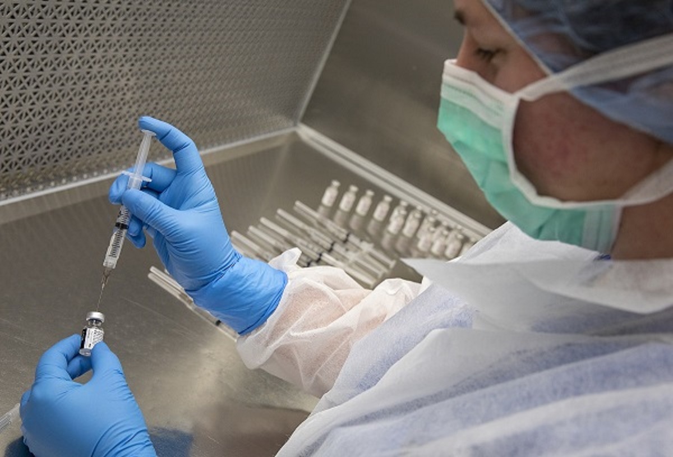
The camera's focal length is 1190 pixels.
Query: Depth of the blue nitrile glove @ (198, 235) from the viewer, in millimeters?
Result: approximately 915 millimeters
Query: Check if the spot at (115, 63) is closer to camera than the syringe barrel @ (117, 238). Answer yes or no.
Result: no
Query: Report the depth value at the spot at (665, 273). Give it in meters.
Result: approximately 0.681 meters
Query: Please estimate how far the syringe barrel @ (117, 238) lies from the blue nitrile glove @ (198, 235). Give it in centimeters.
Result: approximately 6.2 centimeters
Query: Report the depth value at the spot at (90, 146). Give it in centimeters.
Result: approximately 112.3 centimeters
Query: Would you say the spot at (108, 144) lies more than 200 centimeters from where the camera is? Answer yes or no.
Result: no
